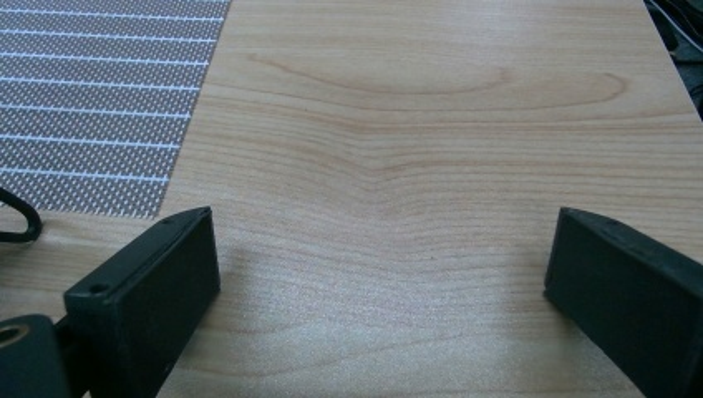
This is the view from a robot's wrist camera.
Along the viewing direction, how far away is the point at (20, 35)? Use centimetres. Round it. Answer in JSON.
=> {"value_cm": 14}
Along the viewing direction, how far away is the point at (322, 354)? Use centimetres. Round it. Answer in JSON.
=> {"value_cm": 9}
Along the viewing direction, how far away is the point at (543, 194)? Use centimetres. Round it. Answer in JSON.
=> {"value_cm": 11}
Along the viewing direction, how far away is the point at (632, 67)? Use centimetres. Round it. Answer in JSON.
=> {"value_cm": 14}
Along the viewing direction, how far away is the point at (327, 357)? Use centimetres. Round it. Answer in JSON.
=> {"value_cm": 9}
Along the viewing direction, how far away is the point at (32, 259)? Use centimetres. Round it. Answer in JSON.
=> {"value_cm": 10}
